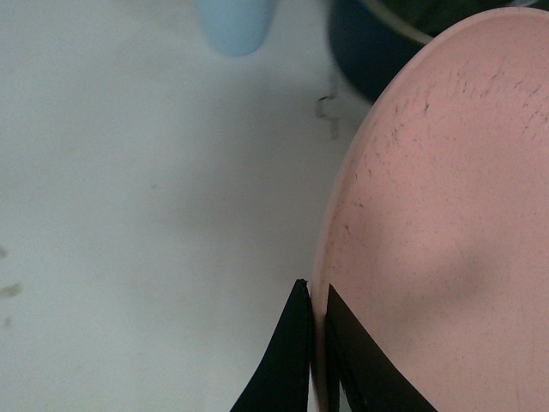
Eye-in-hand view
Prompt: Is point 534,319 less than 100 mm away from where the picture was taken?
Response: no

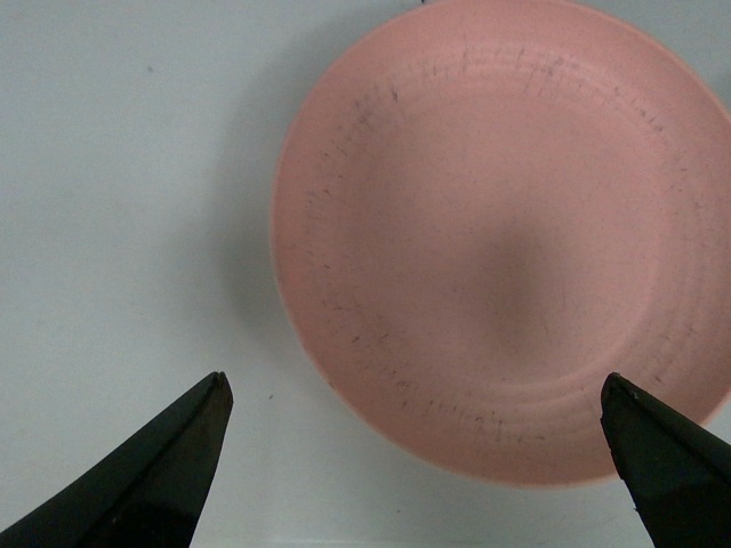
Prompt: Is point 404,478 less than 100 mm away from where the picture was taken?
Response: no

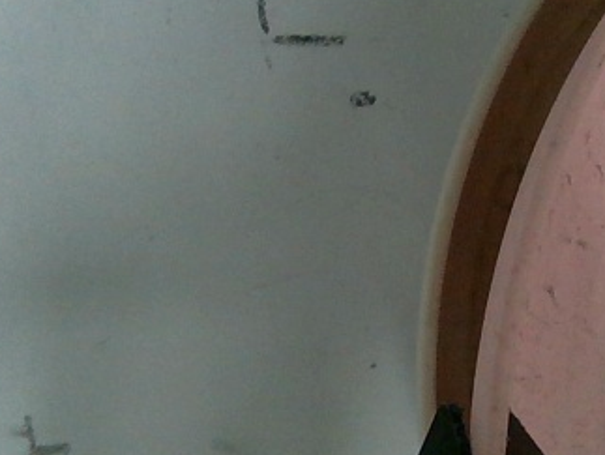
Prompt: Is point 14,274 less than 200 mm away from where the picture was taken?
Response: yes

